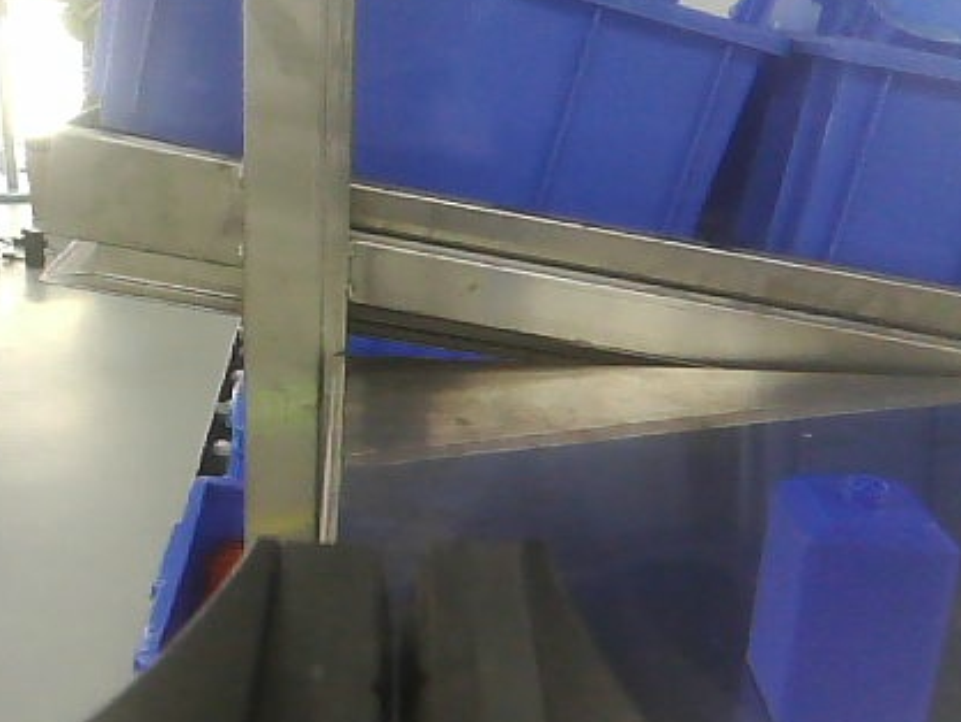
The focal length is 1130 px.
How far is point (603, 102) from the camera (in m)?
0.775
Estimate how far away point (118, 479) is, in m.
2.132
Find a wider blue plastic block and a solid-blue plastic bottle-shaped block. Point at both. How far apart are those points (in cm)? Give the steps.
Wider blue plastic block: pixel (906, 164), depth ≈ 75.2 cm
Solid-blue plastic bottle-shaped block: pixel (856, 589), depth ≈ 33.4 cm
Offset in the image plane ≈ 28.9 cm
Depth offset = 75.2 - 33.4 = 41.8 cm
Distance = √(offset in the image plane² + depth offset²) = √(28.9² + 41.8²) = 50.8 cm
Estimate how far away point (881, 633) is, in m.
0.336
